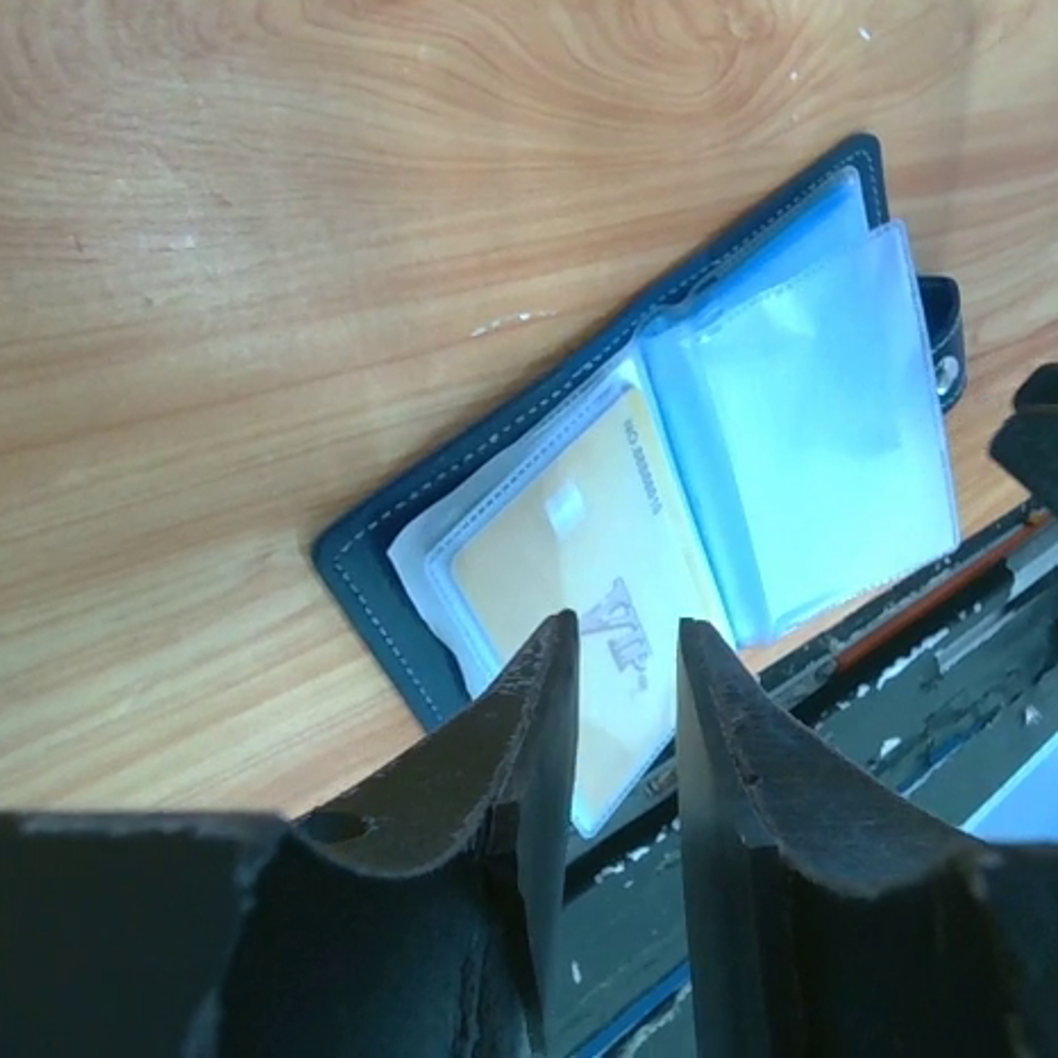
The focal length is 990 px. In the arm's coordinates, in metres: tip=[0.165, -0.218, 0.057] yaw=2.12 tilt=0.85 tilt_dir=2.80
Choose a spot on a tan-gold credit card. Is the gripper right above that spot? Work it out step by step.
Tan-gold credit card: pixel (586, 546)
Where the gripper would land: (481, 555)
Offset right in the picture ≈ 0.025 m
Offset up in the picture ≈ -0.006 m
Picture right, in the arm's axes = (cos(yaw), sin(yaw)) = (cos(2.12), sin(2.12)) = (-0.522, 0.853)
Picture up, in the arm's axes = (-sin(yaw), cos(yaw)) = (-0.853, -0.522)
Move = offset right × picture right + offset up × picture up = 0.025 × (-0.522, 0.853) + (-0.006) × (-0.853, -0.522) = (-0.008, 0.024) m
New position = tip + move = (0.165, -0.218) + (-0.008, 0.024) = (0.157, -0.194) m
Distance to move = √((-0.008)² + 0.024²) = 0.025 m
Lined up (within 0.02 m)? 0.025 ≥ 0.02, so no
